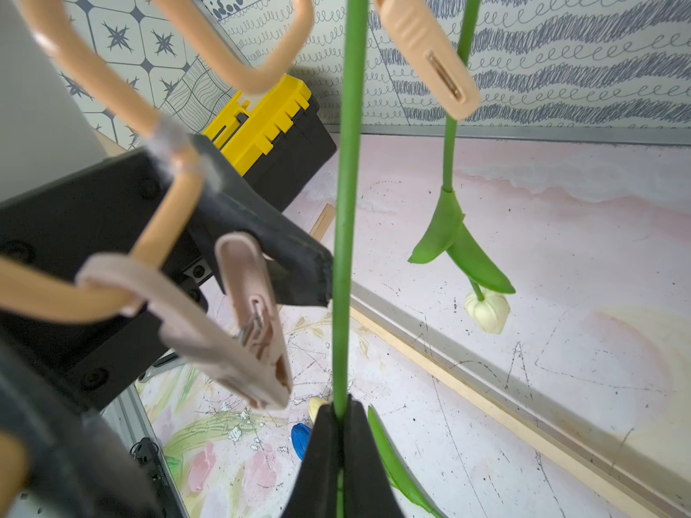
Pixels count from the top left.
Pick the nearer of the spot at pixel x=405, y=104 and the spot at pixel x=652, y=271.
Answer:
The spot at pixel x=652, y=271.
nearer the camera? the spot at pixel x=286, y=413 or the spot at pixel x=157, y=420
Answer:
The spot at pixel x=286, y=413.
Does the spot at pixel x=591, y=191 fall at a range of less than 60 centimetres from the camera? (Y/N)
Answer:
Y.
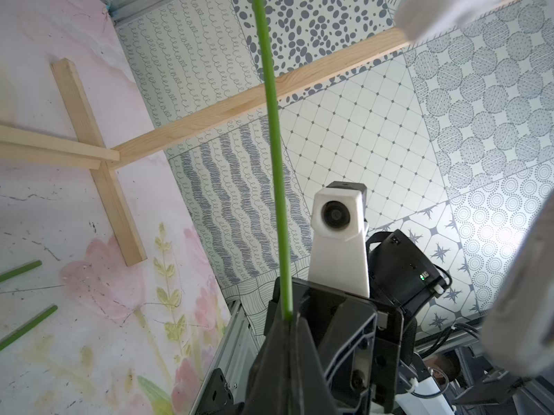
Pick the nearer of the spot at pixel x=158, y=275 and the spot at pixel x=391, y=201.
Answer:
The spot at pixel x=158, y=275.
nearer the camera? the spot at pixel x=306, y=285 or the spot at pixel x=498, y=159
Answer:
The spot at pixel x=306, y=285.
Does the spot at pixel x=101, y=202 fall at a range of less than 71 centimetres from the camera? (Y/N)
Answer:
Y.
